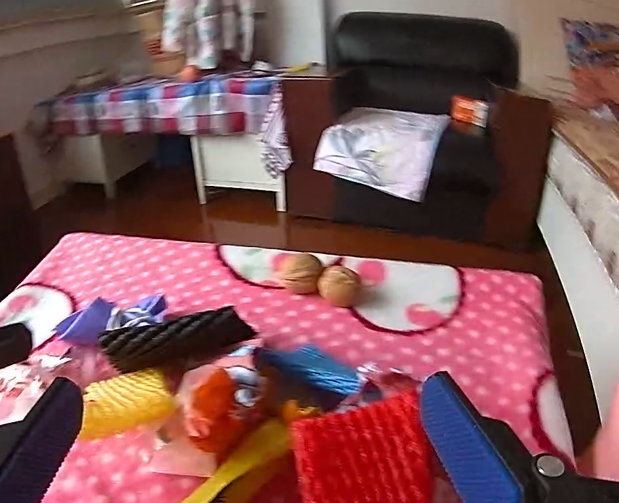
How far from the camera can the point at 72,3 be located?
1706 millimetres

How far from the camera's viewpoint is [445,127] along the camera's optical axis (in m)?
1.382

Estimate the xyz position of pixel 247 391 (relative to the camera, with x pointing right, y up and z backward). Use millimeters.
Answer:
(-33, -78, -222)

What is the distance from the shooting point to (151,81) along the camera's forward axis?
167.2cm

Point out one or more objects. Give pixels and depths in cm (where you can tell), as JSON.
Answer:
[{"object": "red foam net", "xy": [359, 490]}, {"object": "yellow wrapper", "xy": [230, 483], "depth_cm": 18.8}, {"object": "orange bag", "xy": [216, 408], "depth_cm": 19.5}]

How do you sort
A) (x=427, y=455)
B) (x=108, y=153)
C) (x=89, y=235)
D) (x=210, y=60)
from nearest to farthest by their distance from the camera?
(x=427, y=455)
(x=89, y=235)
(x=210, y=60)
(x=108, y=153)

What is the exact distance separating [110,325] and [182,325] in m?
0.095

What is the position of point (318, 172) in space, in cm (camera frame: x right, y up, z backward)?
(3.5, 28.1, -147.0)

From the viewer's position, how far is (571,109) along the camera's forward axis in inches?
49.84

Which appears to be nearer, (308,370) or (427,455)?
(427,455)

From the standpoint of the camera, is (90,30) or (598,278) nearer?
(598,278)

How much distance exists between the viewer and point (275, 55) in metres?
1.912

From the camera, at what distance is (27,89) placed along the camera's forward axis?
1590 millimetres

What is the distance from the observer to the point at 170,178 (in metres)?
2.065

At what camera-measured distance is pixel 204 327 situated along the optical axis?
244 millimetres

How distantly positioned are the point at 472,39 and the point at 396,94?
452 millimetres

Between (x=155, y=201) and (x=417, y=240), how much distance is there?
3.805ft

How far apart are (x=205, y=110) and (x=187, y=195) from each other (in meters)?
0.507
